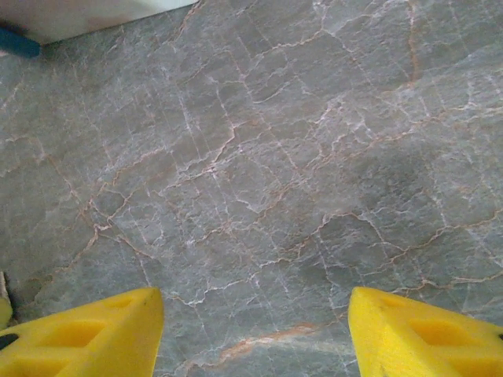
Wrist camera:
> Is there more horizontal room between the pink box at column 86, row 14 and the left edge of the photo than between it and the right edge?
No
> Where would you grab the pink box at column 86, row 14, its right or left side, to pull it in toward the middle of the image?
Right
> Is the right half of the image free of the padlock?
Yes
